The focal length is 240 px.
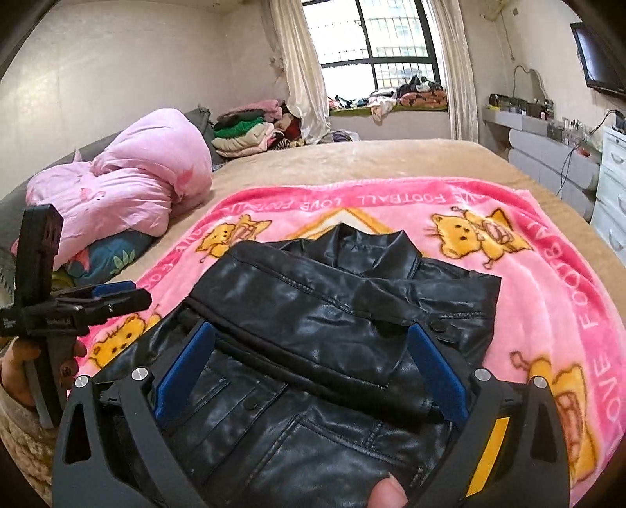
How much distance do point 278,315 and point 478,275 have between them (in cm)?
27.3

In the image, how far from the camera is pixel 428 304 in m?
0.246

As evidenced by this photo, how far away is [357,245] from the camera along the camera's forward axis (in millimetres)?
423

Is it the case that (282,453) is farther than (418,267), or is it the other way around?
(418,267)

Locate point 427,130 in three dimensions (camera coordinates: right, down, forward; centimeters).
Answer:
(131.4, -142.9, 220.4)

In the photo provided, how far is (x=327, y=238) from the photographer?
425 mm

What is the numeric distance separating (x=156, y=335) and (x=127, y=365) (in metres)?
0.074

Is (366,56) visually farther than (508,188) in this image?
Yes

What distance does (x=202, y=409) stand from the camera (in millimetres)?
205

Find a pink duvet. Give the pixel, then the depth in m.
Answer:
(130,195), 0.587 m

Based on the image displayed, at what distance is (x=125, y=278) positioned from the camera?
56.7 cm

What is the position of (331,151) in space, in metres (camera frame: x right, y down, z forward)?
(0.121, -0.638, 1.352)

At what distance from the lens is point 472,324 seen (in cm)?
20.8

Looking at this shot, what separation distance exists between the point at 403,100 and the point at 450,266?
265.1cm

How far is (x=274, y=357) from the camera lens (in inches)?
9.60

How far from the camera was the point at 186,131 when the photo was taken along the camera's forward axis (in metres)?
0.794

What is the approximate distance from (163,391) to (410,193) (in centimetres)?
65.2

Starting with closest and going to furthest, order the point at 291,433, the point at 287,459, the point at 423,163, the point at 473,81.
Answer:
the point at 287,459 → the point at 291,433 → the point at 423,163 → the point at 473,81
